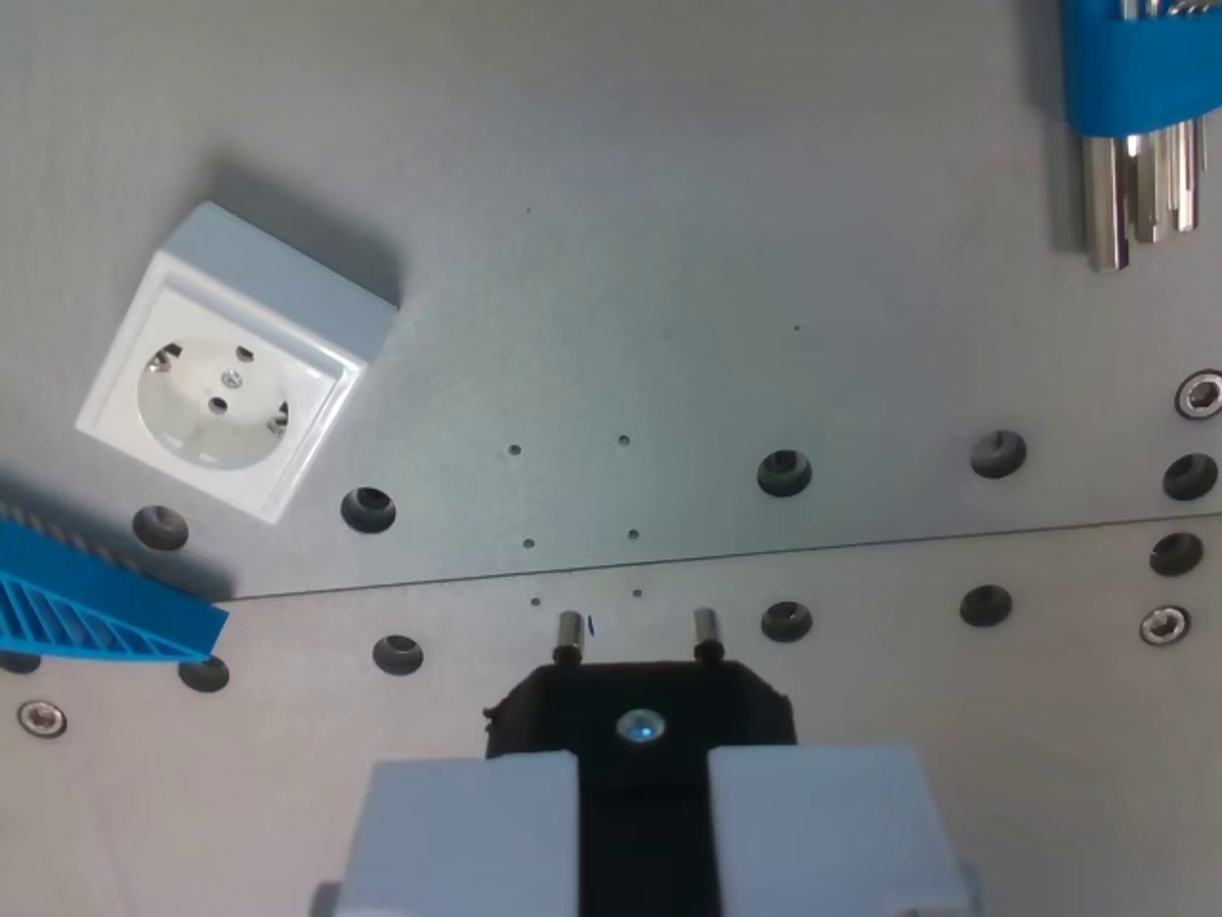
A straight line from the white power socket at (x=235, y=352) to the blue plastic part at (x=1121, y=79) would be 25.0 cm long.
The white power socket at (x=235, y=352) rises 5.0 cm from the table.
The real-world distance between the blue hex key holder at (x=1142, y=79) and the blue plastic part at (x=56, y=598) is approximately 34.8 cm.
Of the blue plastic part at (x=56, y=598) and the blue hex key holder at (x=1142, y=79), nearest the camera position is the blue hex key holder.
